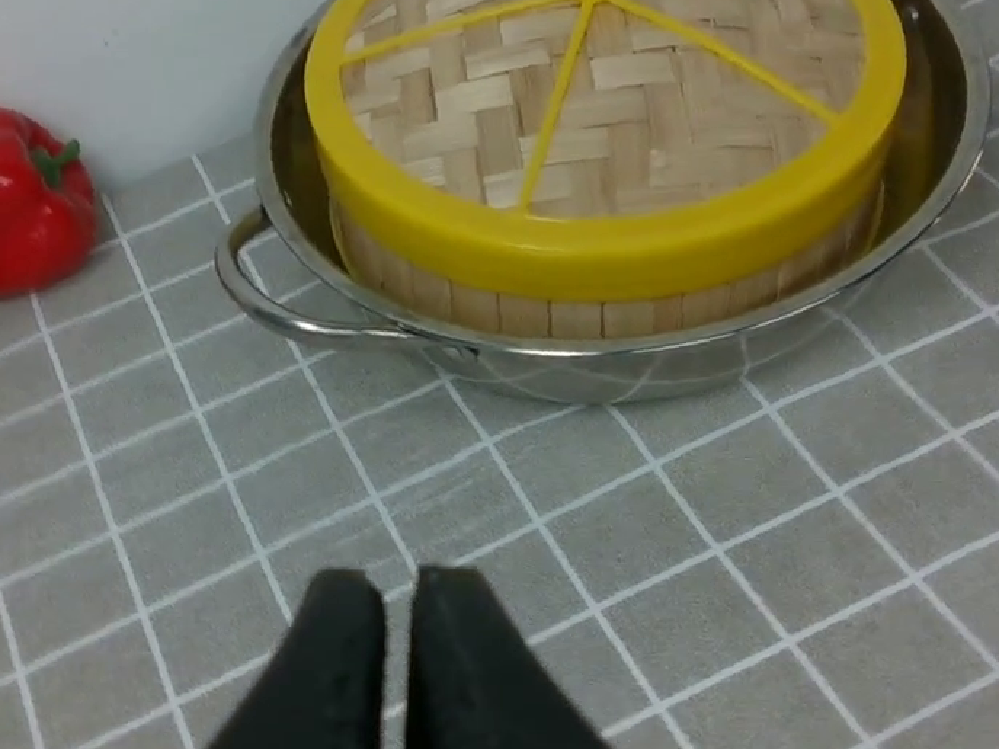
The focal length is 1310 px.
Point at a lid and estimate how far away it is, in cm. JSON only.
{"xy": [602, 74], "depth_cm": 45.7}
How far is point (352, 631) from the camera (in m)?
0.10
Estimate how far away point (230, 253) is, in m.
0.48
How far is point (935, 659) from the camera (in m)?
0.41
